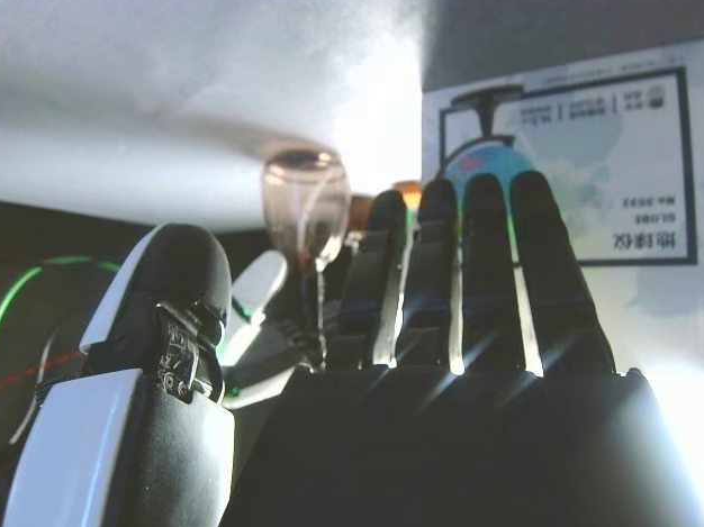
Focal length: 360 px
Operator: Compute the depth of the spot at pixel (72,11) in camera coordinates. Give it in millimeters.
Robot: 176
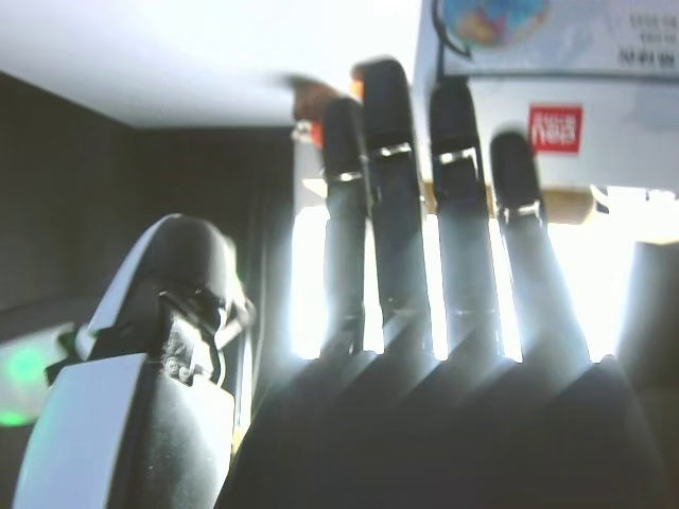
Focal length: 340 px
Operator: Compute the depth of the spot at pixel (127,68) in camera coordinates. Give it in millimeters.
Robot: 397
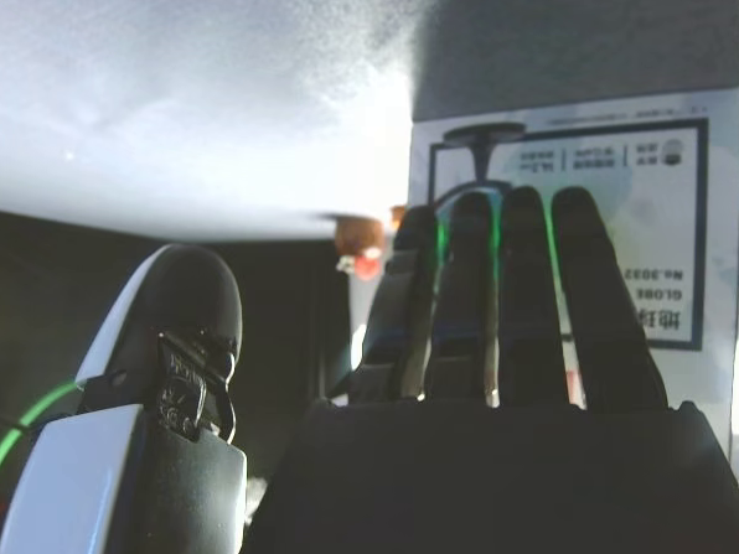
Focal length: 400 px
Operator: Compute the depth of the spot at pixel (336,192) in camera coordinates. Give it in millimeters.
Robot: 370
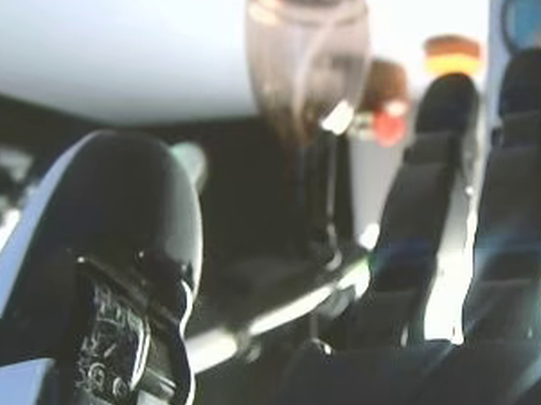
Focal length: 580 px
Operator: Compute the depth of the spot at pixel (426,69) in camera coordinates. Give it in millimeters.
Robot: 461
